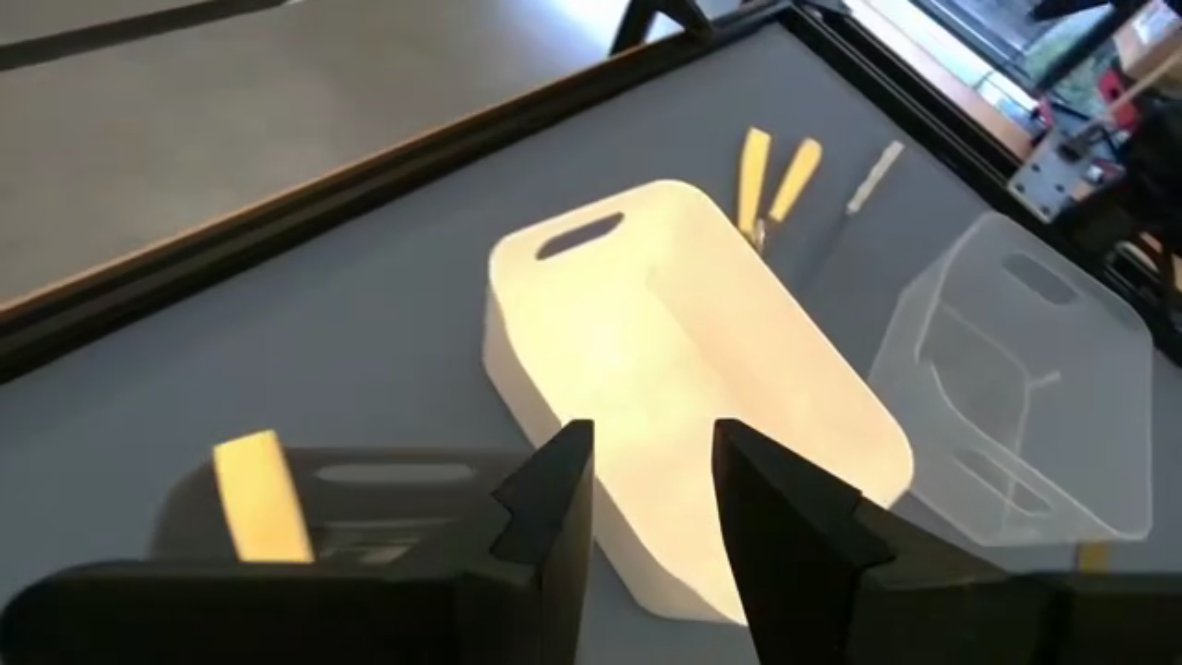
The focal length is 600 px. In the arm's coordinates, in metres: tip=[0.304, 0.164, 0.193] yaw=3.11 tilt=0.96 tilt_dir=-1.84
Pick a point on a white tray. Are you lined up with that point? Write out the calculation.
White tray: at (651, 333)
Where the gripper would land if lowered vertically: (481, 606)
Error right in the image: about 0.086 m
Error up in the image: about 0.159 m
Image right, in the arm's axes = (cos(yaw), sin(yaw)) = (cos(3.11), sin(3.11)) = (-1.000, 0.032)
Image up, in the arm's axes = (-sin(yaw), cos(yaw)) = (-0.032, -1.000)
Move = error right * image right + error up * image up = 0.086 * (-1.000, 0.032) + 0.159 * (-0.032, -1.000) = (-0.091, -0.156) m
New position = tip + move = (0.304, 0.164) + (-0.091, -0.156) = (0.213, 0.008) m
Distance to move = sqrt((-0.091)^2 + (-0.156)^2) = 0.181 m
Lined up (within 0.02 m)? 0.181 >= 0.02, so no
